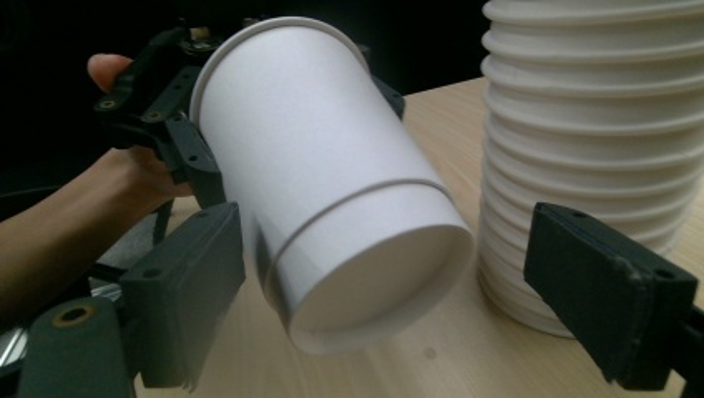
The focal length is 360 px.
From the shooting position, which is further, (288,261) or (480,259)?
(480,259)

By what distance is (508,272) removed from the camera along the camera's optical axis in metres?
0.182

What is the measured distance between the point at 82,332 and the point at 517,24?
0.491ft

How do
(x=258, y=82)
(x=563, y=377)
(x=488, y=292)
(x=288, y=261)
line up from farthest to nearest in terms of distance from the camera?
(x=488, y=292), (x=563, y=377), (x=258, y=82), (x=288, y=261)

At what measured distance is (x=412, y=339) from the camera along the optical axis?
19.3cm

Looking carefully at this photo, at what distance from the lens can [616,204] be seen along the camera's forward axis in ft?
0.456

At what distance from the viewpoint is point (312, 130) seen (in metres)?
0.111

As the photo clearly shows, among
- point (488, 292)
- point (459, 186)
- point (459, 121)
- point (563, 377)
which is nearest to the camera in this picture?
point (563, 377)

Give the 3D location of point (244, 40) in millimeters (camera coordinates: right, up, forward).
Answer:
(-40, 59, 135)

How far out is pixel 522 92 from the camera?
0.452ft

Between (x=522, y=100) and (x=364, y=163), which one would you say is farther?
(x=522, y=100)

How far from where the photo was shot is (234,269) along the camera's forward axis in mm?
89

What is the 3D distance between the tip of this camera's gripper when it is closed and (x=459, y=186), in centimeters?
22.1

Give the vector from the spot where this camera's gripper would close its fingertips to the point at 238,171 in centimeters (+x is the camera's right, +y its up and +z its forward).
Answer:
(-4.7, 1.6, 0.9)

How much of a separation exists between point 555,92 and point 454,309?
12.9 cm

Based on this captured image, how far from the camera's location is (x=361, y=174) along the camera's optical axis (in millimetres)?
101

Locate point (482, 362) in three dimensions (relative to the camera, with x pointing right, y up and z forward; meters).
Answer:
(0.064, -0.081, 0.176)

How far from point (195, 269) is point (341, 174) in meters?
0.047

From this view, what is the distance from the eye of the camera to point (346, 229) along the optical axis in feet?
0.309

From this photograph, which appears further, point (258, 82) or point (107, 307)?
point (258, 82)

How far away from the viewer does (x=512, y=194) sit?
162 mm

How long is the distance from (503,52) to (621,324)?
0.106 meters

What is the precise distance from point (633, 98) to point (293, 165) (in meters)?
0.113

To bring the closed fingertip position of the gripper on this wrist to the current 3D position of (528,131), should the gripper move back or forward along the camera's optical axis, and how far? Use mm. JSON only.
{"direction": "forward", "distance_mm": 31}

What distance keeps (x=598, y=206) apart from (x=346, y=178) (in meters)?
0.107

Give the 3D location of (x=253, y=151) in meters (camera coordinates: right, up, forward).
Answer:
(-0.032, 0.015, 0.117)

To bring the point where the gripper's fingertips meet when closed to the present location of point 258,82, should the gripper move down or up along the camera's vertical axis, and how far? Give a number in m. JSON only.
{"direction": "up", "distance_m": 0.047}
